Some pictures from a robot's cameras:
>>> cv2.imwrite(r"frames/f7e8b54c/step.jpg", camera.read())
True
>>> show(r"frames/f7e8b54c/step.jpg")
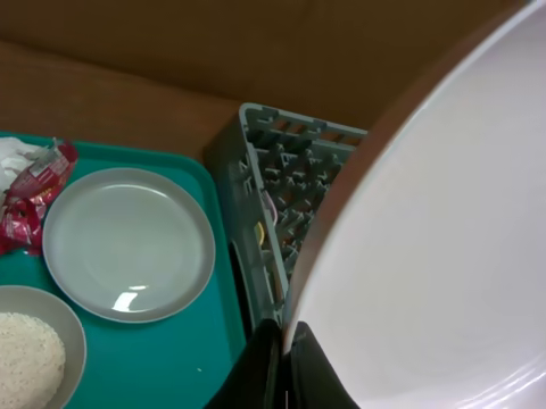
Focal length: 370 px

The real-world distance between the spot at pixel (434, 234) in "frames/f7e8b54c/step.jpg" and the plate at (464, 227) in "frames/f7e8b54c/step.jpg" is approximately 12 mm.
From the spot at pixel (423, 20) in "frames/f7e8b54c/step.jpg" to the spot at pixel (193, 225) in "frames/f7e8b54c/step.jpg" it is 475 mm.
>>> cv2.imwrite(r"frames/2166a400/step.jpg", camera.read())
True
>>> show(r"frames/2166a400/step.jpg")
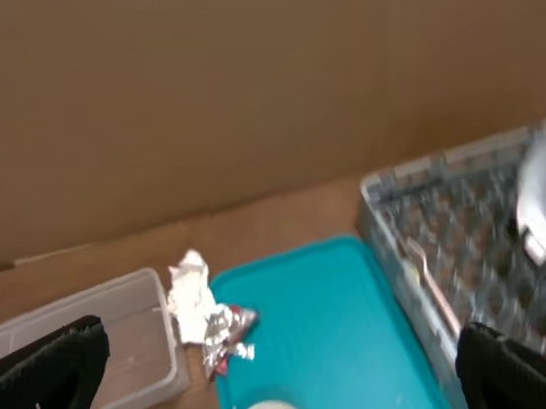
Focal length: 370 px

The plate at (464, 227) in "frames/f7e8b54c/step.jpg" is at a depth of 111 mm.
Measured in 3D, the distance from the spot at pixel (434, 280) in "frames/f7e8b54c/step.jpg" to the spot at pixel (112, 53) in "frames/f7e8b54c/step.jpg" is 543 mm.
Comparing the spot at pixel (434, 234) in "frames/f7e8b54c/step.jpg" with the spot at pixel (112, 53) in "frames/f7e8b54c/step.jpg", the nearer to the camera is the spot at pixel (434, 234) in "frames/f7e8b54c/step.jpg".
